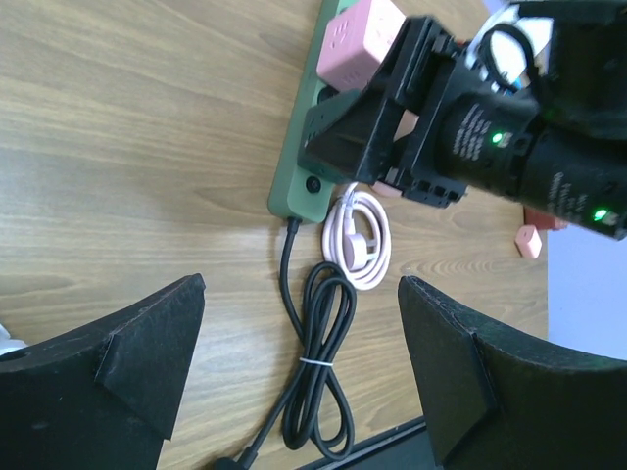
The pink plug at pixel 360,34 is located 23.8 cm from the end effector's fingertips.
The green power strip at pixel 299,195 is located 18.5 cm from the end effector's fingertips.
